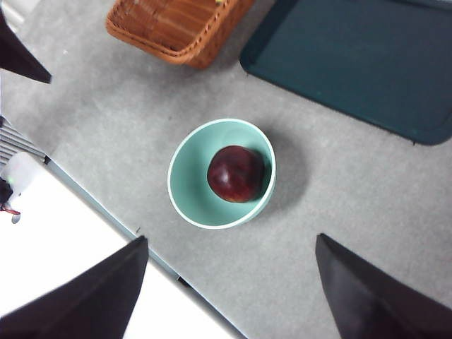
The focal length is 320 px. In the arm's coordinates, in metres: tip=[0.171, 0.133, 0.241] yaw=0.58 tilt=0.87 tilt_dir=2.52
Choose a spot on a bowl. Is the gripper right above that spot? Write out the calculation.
Bowl: at (187, 186)
Going straight down, the gripper lands at: (320, 285)
Error right in the picture ≈ -0.126 m
Error up in the picture ≈ 0.102 m
Picture right, in the arm's axes = (cos(yaw), sin(yaw)) = (cos(0.58), sin(0.58)) = (0.836, 0.548)
Picture up, in the arm's axes = (-sin(yaw), cos(yaw)) = (-0.548, 0.836)
Move = error right * picture right + error up * picture up = -0.126 * (0.836, 0.548) + 0.102 * (-0.548, 0.836) = (-0.161, 0.016) m
Target = tip + move = (0.171, 0.133) + (-0.161, 0.016) = (0.010, 0.149) m
Distance to move = sqrt((-0.161)^2 + 0.016^2) = 0.162 m
Lined up (within 0.02 m)? 0.162 >= 0.02, so no
